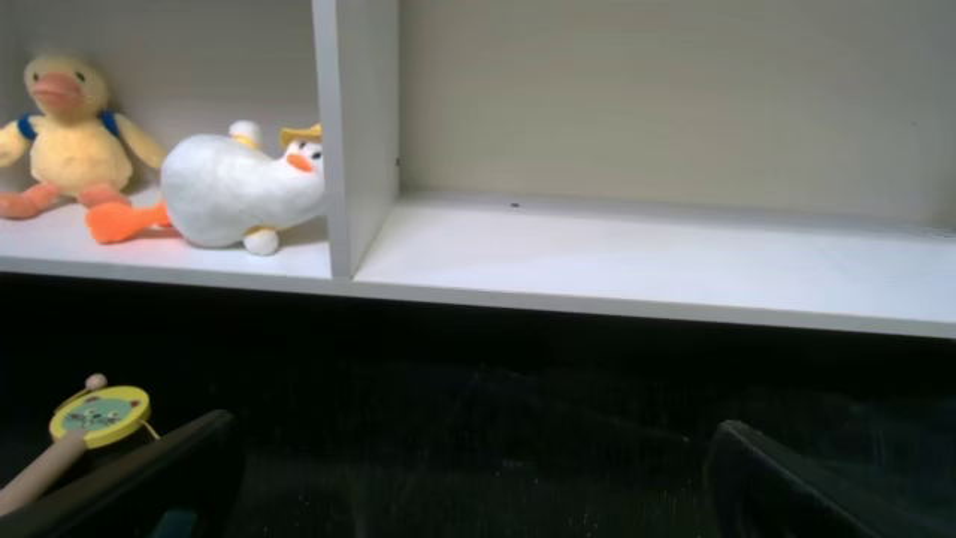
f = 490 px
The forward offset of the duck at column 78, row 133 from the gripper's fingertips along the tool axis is 31cm.
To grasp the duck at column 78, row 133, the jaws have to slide left.
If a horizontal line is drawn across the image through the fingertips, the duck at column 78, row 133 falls above it.
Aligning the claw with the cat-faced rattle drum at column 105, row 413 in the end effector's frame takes 23cm to the left and 14cm down.
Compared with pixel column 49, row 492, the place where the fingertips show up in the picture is higher.
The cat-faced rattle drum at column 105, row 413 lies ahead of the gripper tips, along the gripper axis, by 15cm.
